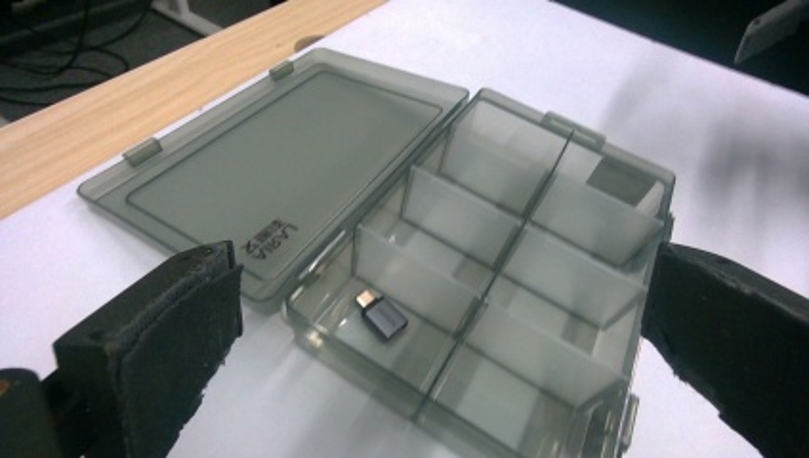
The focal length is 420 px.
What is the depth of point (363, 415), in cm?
17.8
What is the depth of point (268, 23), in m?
0.394
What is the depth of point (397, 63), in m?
0.350
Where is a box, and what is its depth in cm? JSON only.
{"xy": [386, 186], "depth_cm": 20.5}
